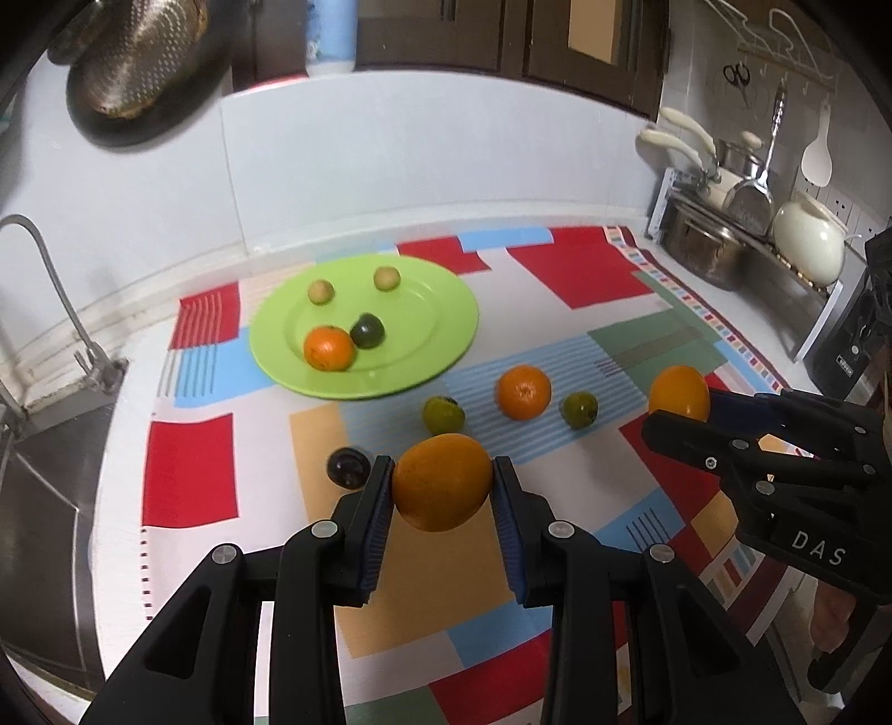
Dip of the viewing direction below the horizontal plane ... 44 degrees
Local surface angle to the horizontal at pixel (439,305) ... 19 degrees
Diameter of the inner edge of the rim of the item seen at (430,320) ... 193 mm
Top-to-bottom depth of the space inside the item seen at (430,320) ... 15 mm
